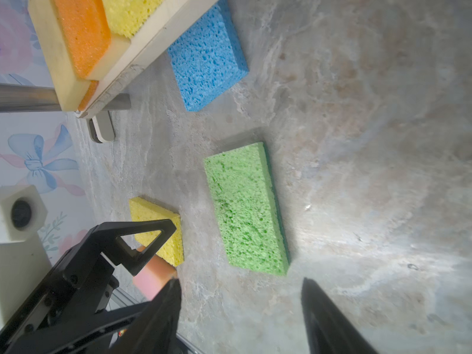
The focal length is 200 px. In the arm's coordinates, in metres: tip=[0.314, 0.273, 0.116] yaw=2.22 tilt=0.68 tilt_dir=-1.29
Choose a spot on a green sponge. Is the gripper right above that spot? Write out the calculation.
Green sponge: pixel (240, 185)
Going straight down, the gripper lands at: (308, 214)
Offset right in the picture ≈ -0.058 m
Offset up in the picture ≈ 0.021 m
Picture right, in the arm's axes = (cos(yaw), sin(yaw)) = (cos(2.22), sin(2.22)) = (-0.605, 0.797)
Picture up, in the arm's axes = (-sin(yaw), cos(yaw)) = (-0.797, -0.605)
Move = offset right * picture right + offset up * picture up = -0.058 * (-0.605, 0.797) + 0.021 * (-0.797, -0.605) = (0.018, -0.059) m
Goal = tip + move = (0.314, 0.273) + (0.018, -0.059) = (0.332, 0.214) m
Length of the move = sqrt(0.018^2 + (-0.059)^2) = 0.062 m
Lined up (within 0.02 m)? 0.062 >= 0.02, so no
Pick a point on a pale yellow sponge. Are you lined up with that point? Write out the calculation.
Pale yellow sponge: pixel (128, 14)
Going straight down, the gripper lands at: (308, 214)
Offset right in the picture ≈ -0.104 m
Offset up in the picture ≈ 0.141 m
Picture right, in the arm's axes = (cos(yaw), sin(yaw)) = (cos(2.22), sin(2.22)) = (-0.605, 0.797)
Picture up, in the arm's axes = (-sin(yaw), cos(yaw)) = (-0.797, -0.605)
Move = offset right * picture right + offset up * picture up = -0.104 * (-0.605, 0.797) + 0.141 * (-0.797, -0.605) = (-0.049, -0.168) m
Goal = tip + move = (0.314, 0.273) + (-0.049, -0.168) = (0.265, 0.105) m
Length of the move = sqrt((-0.049)^2 + (-0.168)^2) = 0.175 m
Lined up (within 0.02 m)? 0.175 >= 0.02, so no
